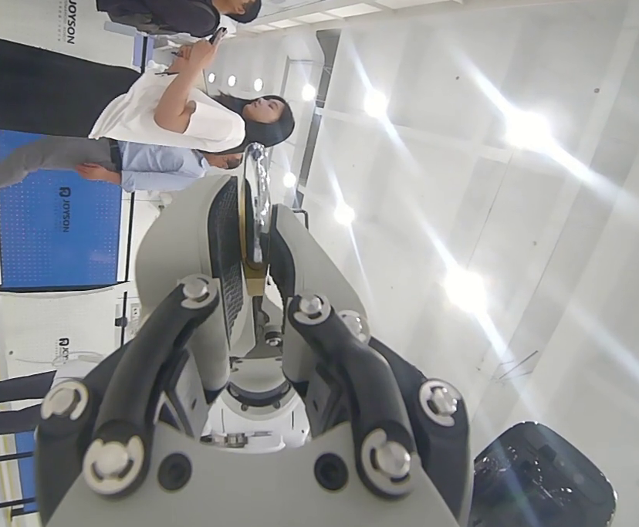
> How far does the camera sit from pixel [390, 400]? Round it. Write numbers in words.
three inches
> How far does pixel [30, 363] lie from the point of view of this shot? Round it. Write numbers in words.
one hundred twenty-eight inches
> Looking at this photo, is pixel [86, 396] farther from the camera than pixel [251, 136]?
no
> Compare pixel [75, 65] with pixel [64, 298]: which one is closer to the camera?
pixel [75, 65]
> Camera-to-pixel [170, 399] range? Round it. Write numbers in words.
three inches
